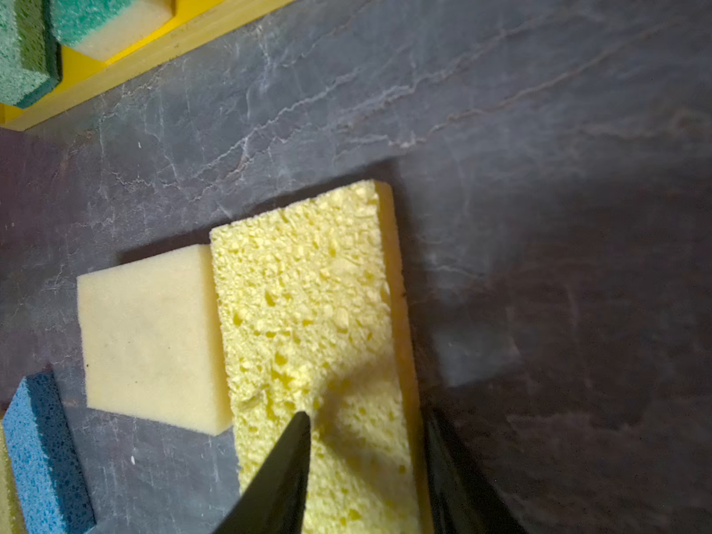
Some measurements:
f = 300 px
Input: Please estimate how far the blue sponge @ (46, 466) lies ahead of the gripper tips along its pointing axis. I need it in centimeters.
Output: 7.1 cm
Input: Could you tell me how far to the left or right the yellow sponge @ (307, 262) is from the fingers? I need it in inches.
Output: Left by 0.6 in
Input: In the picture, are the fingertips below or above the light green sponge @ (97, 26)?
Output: Below
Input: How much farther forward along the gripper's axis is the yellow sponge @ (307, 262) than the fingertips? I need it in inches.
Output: 0.9 in
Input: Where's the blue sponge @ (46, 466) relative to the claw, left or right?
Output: Left
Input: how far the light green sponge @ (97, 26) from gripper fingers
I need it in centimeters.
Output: 19.9 cm
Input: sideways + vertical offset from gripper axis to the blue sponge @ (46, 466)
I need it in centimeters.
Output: Left by 22.6 cm, then down by 13.4 cm
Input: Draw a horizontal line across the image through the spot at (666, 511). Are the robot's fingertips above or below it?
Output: Above
